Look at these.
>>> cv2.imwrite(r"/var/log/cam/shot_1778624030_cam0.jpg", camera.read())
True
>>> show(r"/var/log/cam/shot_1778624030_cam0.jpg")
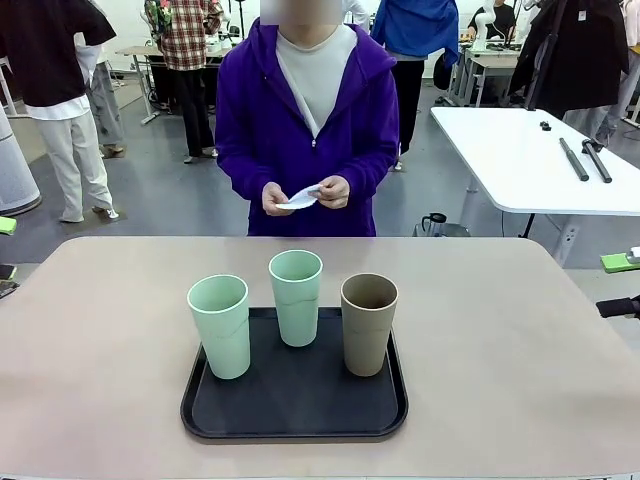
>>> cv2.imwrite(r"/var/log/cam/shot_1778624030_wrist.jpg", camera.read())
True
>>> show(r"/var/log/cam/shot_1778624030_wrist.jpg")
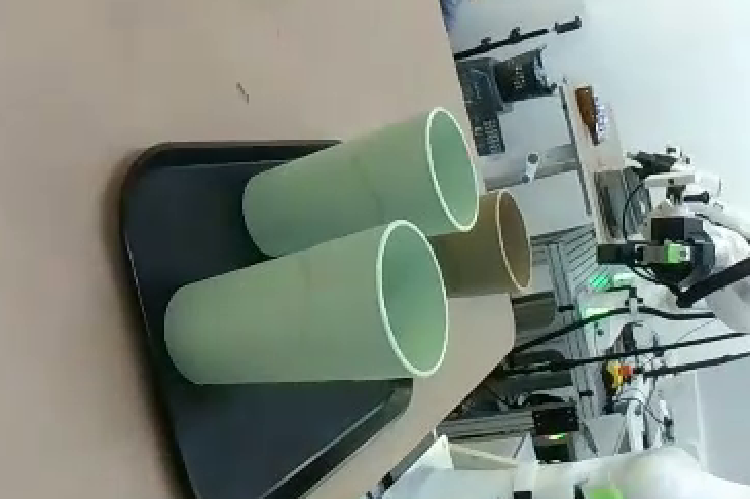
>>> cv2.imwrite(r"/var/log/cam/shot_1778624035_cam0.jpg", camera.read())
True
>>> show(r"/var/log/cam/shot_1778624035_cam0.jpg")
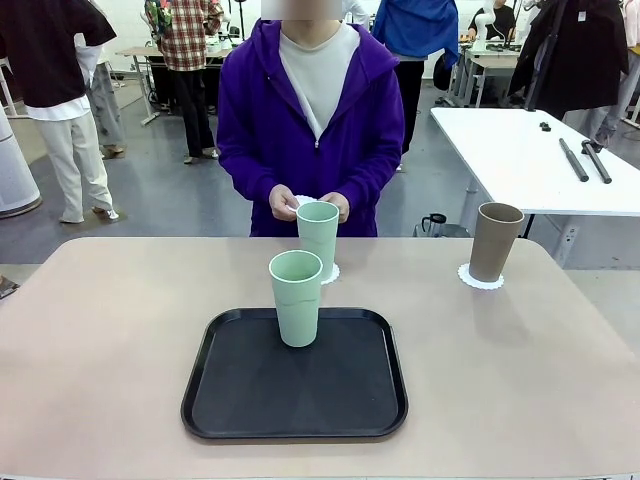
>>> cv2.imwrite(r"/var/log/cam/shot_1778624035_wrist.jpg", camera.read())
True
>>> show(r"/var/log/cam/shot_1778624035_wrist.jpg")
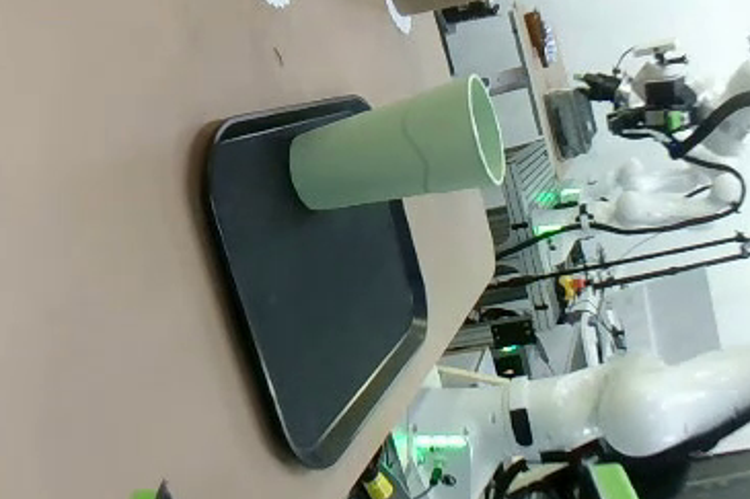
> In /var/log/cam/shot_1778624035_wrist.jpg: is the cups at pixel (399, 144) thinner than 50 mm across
No.
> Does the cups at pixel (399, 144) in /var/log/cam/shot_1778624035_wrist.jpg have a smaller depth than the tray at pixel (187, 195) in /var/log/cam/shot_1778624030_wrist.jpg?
No.
